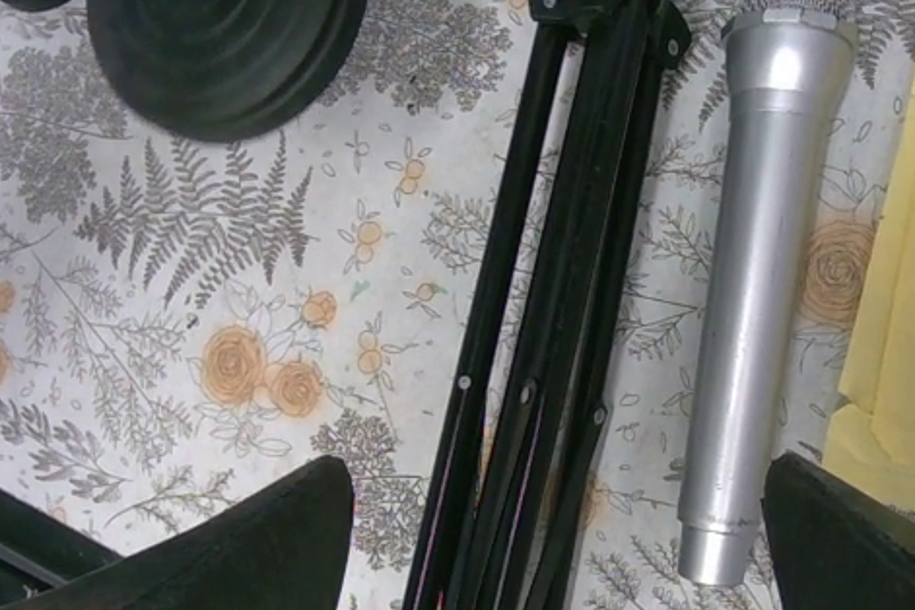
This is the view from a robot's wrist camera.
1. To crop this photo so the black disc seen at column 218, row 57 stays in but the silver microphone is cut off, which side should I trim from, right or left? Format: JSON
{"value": "right"}
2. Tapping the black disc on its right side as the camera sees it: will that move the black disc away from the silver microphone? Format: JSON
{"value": "yes"}
